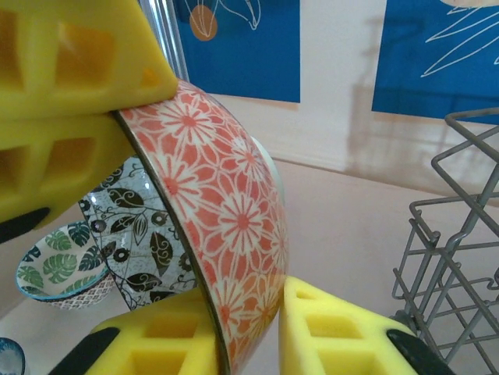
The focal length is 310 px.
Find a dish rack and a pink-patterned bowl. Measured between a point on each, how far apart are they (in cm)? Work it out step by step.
Dish rack: at (479, 310), depth ≈ 19.4 cm
Pink-patterned bowl: at (215, 181), depth ≈ 6.3 cm
Offset across the image ≈ 17.4 cm
Depth offset = 19.4 − 6.3 = 13.1 cm
Total distance = √(offset across the image² + depth offset²) = √(17.4² + 13.1²) = 21.8 cm
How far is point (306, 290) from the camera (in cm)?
8.4
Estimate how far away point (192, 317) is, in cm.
7.0
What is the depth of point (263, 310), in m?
0.070
